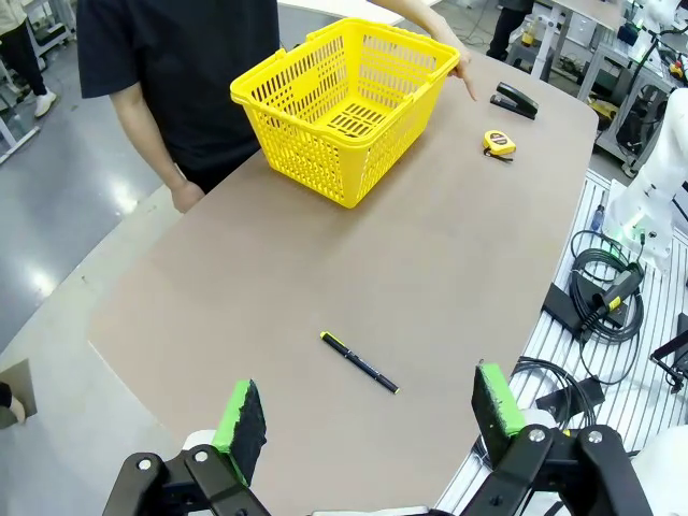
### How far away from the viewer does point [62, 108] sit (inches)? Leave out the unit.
95.9

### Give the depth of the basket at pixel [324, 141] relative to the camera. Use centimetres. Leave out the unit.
51.4

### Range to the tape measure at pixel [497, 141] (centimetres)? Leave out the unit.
74.0

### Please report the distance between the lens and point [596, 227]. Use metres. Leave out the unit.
0.830

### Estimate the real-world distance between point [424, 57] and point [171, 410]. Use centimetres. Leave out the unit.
74.8

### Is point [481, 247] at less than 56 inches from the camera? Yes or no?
yes

